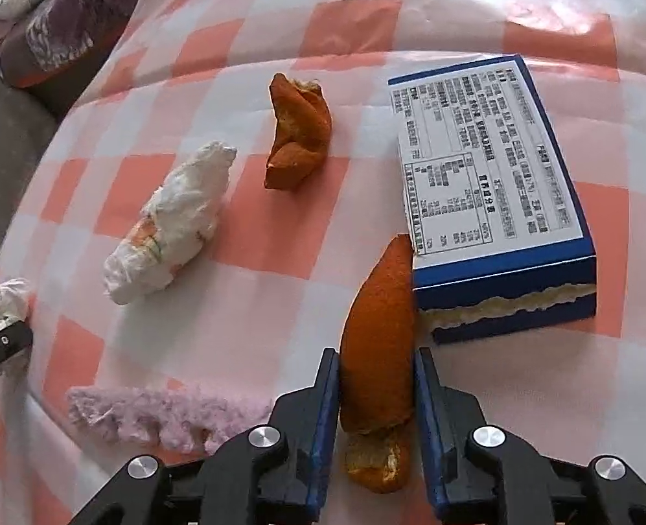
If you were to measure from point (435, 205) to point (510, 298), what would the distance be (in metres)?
0.04

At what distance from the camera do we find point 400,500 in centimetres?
11.1

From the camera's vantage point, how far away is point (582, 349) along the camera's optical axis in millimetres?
104

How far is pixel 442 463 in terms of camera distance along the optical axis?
0.07 m

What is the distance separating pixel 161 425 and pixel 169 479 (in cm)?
8.8

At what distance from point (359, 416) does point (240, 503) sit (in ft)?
0.18

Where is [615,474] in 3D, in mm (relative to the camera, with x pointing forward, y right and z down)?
(55, 56, 43)

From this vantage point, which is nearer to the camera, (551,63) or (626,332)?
(626,332)

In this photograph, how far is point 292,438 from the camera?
8.4 cm

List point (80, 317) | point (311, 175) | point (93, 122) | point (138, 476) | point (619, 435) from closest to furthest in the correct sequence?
point (138, 476)
point (619, 435)
point (311, 175)
point (80, 317)
point (93, 122)

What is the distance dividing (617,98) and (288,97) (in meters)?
0.14

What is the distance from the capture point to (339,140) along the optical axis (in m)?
0.17

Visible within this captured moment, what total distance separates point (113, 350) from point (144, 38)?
288 millimetres

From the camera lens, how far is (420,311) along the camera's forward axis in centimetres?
11.9

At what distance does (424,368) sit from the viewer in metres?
0.10

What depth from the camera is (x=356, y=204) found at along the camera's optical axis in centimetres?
15.7

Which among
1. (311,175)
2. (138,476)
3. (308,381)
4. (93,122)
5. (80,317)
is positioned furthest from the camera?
(93,122)

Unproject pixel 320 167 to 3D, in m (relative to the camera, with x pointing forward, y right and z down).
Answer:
(0.171, -0.002, -0.041)

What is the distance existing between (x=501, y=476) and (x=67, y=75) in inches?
45.00

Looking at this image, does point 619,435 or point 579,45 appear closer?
point 619,435

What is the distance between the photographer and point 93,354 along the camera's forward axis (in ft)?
0.63

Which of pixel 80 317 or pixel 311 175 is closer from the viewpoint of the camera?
pixel 311 175

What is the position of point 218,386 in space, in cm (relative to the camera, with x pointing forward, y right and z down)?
(15.4, -4.4, 5.0)
